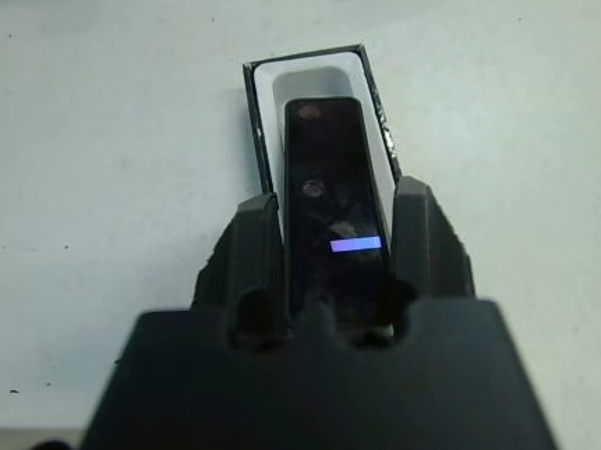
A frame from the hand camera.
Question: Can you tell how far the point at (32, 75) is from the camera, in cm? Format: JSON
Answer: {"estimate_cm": 18.9}

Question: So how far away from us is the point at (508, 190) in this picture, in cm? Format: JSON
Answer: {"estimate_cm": 15.9}

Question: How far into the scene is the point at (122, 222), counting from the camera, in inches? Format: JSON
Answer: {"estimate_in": 6.5}

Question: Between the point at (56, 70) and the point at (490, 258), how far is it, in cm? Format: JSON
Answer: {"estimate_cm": 20.1}

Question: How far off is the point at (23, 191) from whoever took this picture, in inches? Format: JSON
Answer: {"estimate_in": 6.8}

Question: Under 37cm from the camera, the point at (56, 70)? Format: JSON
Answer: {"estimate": true}

